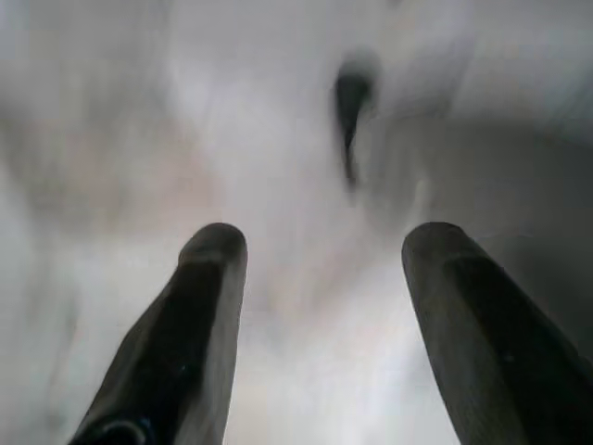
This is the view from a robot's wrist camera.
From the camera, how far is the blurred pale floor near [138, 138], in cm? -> 60.6 centimetres
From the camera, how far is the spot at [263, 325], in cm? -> 67.0 centimetres
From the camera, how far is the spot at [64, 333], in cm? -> 74.8 centimetres
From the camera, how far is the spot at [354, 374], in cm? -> 69.0 centimetres
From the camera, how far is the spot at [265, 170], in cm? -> 60.9 centimetres
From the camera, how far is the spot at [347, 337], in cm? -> 67.1 centimetres
